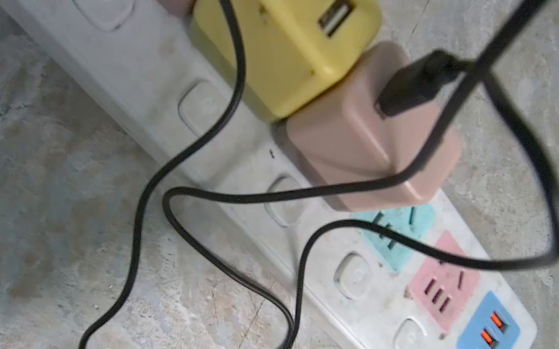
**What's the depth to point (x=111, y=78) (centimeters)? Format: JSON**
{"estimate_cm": 11.8}

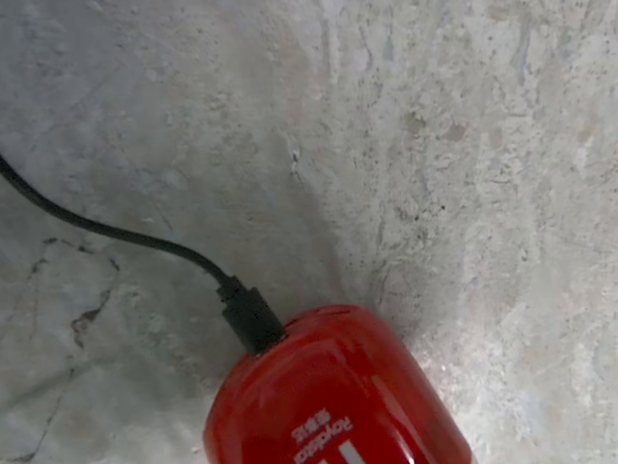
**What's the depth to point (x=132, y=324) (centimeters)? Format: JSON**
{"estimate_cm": 13.7}

